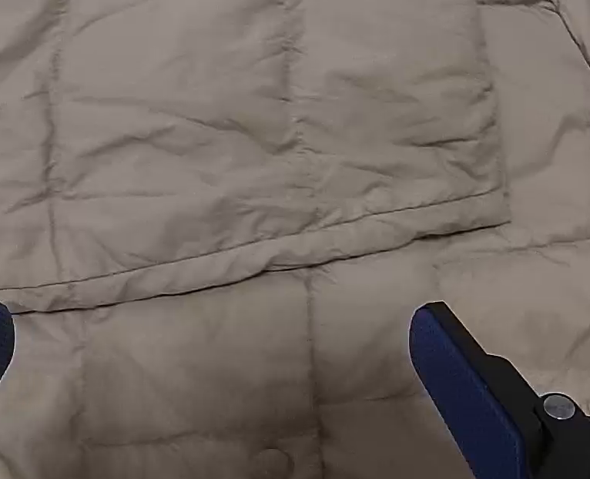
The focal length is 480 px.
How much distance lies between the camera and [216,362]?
0.167m

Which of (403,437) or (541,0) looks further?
(541,0)

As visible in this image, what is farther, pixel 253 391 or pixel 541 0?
pixel 541 0

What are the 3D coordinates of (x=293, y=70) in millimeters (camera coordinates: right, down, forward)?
(1, -67, 182)

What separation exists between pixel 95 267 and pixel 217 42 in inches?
3.96

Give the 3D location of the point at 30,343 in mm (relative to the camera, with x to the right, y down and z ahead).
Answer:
(-100, 44, 161)

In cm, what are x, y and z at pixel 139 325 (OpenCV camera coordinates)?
(-5.7, 3.3, 16.9)

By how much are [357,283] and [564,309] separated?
0.098 meters

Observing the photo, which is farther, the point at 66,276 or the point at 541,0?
the point at 541,0

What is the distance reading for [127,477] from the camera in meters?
0.151

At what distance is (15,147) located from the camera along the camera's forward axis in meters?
0.159

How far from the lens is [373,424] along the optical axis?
0.175 meters

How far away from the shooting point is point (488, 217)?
19.4 centimetres

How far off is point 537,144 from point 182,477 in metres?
0.204

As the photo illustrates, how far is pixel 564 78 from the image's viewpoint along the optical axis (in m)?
0.207

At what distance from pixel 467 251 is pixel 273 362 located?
90 mm

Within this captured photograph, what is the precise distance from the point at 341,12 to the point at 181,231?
114 millimetres

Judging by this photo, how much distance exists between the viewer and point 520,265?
190mm

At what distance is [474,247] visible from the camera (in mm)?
191

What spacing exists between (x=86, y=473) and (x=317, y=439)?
0.086 metres

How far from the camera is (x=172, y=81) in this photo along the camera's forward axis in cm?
17.1
